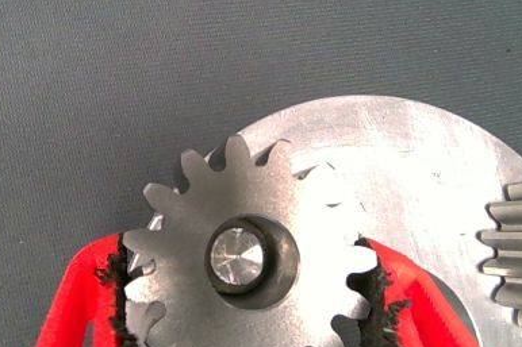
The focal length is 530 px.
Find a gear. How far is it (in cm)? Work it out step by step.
Pixel: (249, 250)
Opposite edges: (162, 309), (347, 220)
Size in pixels = √((347 - 162)² + (309 - 220)²) = 205 px
Real size ≈ 3.3 cm
Depth = focal length · real size / size in pixels = 530 · 3.3 / 205 = 8.5 cm
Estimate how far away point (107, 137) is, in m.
0.132
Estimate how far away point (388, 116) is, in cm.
13.5
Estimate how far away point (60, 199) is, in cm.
12.7
